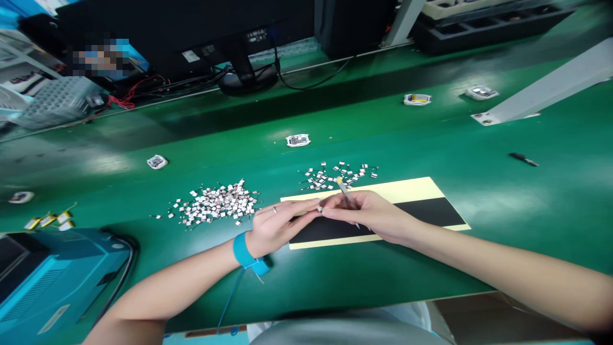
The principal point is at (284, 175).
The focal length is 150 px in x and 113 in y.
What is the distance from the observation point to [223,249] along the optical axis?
217mm

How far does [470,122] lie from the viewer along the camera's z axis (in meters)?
0.299

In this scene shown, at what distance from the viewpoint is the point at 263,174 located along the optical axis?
30.8 centimetres

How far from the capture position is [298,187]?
281 mm

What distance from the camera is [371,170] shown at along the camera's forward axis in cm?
27.6

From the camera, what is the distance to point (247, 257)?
0.198 meters

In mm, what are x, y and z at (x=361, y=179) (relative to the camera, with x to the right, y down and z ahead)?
(140, 10, 271)

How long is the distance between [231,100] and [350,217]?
580 mm

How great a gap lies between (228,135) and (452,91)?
55.5 centimetres

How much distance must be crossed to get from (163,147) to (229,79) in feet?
1.130

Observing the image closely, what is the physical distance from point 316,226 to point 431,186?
0.214 meters

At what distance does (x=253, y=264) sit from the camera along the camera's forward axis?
0.199m

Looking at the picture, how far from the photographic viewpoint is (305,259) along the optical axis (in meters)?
0.231

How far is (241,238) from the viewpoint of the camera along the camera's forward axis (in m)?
0.214

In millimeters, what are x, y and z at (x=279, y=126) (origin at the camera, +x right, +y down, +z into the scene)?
(-14, -163, 377)

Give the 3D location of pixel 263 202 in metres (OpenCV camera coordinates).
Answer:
(-0.040, 0.067, 0.280)

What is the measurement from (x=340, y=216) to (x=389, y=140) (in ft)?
0.833
